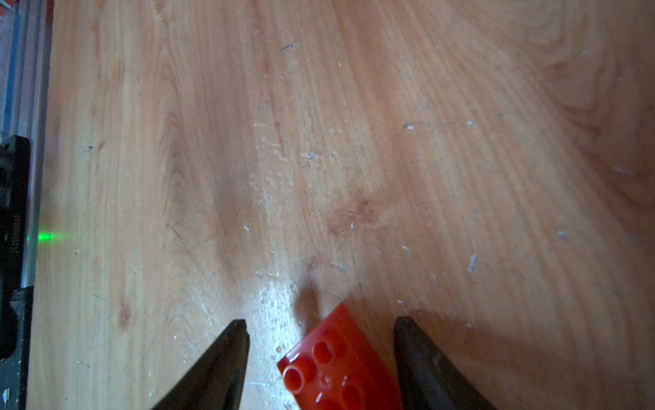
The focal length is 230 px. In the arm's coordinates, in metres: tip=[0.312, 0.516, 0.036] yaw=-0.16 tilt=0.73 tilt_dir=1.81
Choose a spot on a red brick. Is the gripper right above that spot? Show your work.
Red brick: at (336, 365)
Going straight down, the gripper lands at: (322, 330)
Error right in the image ≈ 0.008 m
Error up in the image ≈ -0.010 m
Image right, in the arm's axes = (cos(yaw), sin(yaw)) = (cos(-0.16), sin(-0.16)) = (0.987, -0.159)
Image up, in the arm's axes = (-sin(yaw), cos(yaw)) = (0.159, 0.987)
Move = error right · image right + error up · image up = 0.008 · (0.987, -0.159) + (-0.010) · (0.159, 0.987) = (0.006, -0.011) m
New position = tip + move = (0.312, 0.516) + (0.006, -0.011) = (0.318, 0.505) m
Distance to move = √(0.006² + (-0.011)²) = 0.013 m
Lined up (within 0.02 m)? 0.013 < 0.02, so yes
